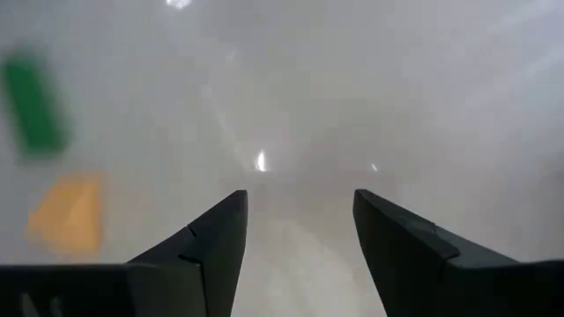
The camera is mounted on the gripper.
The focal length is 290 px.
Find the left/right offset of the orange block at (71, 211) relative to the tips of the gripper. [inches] left by 6.8
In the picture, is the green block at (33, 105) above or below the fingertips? above
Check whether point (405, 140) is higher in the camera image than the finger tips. yes
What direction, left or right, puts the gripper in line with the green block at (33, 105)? left
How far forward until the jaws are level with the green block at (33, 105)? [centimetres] 13.1
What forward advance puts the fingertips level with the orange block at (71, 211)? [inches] 3.7
